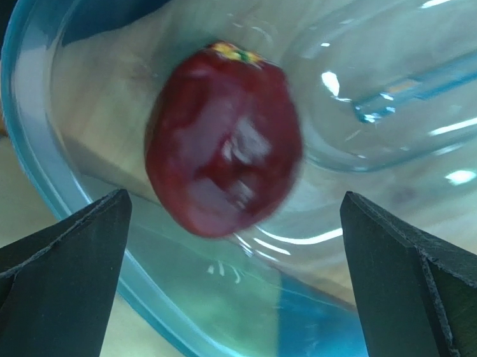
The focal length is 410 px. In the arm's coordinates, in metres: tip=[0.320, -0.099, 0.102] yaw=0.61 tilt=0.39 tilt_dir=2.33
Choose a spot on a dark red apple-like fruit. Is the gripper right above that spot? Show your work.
Dark red apple-like fruit: pixel (223, 140)
Spot straight below the gripper: (243, 142)
Gap right in the image ≈ -0.009 m
Gap up in the image ≈ 0.001 m
Image right, in the arm's axes = (cos(yaw), sin(yaw)) = (cos(0.61), sin(0.61)) = (0.820, 0.573)
Image up, in the arm's axes = (-sin(yaw), cos(yaw)) = (-0.573, 0.820)
Move = gap right × image right + gap up × image up = -0.009 × (0.820, 0.573) + 0.001 × (-0.573, 0.820) = (-0.008, -0.004) m
Target = tip + move = (0.320, -0.099) + (-0.008, -0.004) = (0.312, -0.103) m
Length of the move = √((-0.008)² + (-0.004)²) = 0.009 m
Lined up (within 0.02 m)? 0.009 < 0.02, so yes
